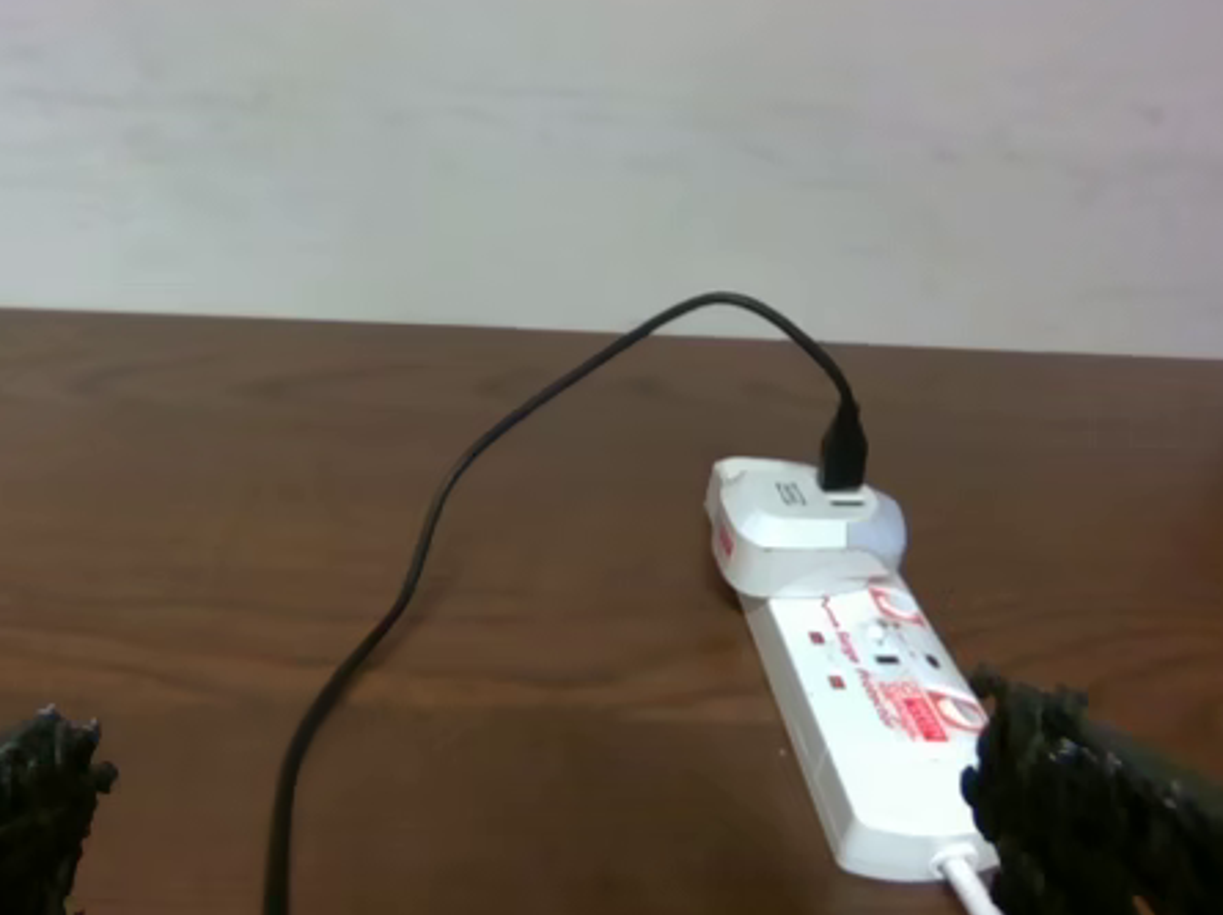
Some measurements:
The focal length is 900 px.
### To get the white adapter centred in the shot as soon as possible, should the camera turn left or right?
right

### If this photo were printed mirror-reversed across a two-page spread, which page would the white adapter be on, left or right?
left

